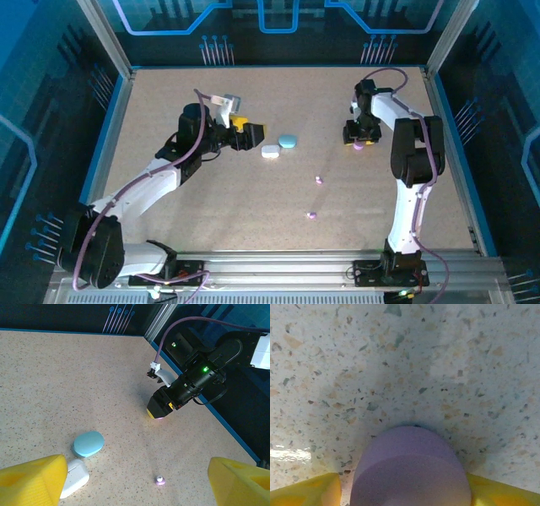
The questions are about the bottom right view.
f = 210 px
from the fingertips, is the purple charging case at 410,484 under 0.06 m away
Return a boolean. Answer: true
